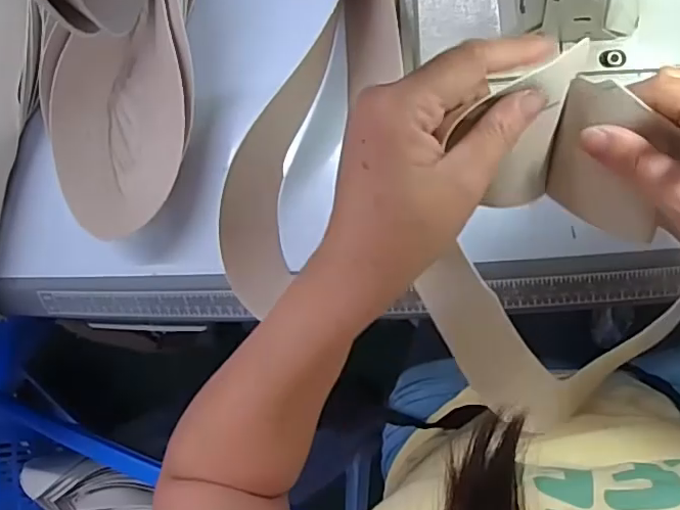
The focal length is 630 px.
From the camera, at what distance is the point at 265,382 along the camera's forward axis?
1.027 feet

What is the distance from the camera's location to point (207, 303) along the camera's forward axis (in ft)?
1.59

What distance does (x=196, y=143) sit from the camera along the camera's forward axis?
48.3 cm

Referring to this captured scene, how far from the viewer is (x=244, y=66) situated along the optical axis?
1.585ft

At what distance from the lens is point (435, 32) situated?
0.41 metres

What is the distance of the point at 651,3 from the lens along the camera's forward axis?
13.94 inches

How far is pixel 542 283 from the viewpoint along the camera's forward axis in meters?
0.40
